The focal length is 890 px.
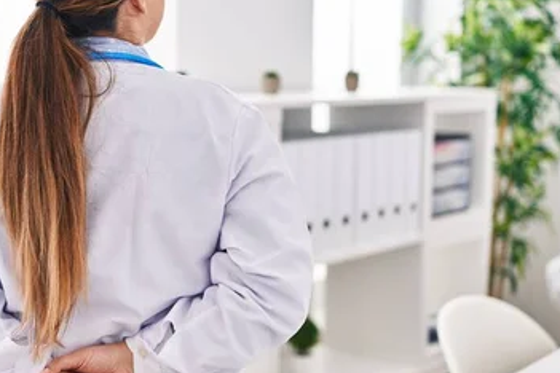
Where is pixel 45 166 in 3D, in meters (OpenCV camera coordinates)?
(-0.28, -0.02, 1.06)

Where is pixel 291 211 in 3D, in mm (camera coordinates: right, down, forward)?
(14, 32, 1164)

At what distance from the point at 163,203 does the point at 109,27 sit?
24 cm

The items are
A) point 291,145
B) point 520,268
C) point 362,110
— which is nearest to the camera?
point 291,145

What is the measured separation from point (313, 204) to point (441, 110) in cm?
63

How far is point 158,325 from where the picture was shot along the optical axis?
113cm

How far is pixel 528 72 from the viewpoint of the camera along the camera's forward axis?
2975 mm

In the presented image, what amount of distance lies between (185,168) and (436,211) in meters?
1.76

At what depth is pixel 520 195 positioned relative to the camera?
10.8 ft

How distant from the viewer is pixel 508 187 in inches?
125

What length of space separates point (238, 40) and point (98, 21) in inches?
52.6

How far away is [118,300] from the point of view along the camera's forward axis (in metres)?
1.11

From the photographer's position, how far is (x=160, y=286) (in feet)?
3.70

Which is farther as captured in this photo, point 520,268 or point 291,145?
point 520,268

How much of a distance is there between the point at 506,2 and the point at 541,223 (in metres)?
1.00

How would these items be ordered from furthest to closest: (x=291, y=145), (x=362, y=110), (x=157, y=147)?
1. (x=362, y=110)
2. (x=291, y=145)
3. (x=157, y=147)

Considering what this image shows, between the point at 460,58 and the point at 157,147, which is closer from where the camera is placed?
the point at 157,147

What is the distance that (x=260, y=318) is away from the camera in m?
1.13

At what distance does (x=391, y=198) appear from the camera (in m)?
2.52

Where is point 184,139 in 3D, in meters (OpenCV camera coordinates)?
(-0.12, -0.06, 1.10)

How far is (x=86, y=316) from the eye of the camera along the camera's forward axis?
1131mm

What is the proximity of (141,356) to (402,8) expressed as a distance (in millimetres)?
2577

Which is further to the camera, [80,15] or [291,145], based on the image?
[291,145]
